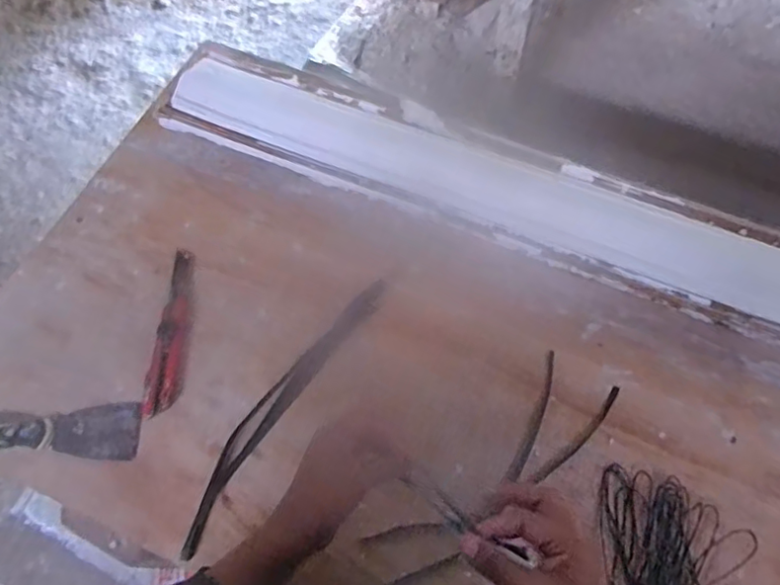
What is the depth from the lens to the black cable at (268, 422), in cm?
62.1
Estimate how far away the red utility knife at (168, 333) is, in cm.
65.0
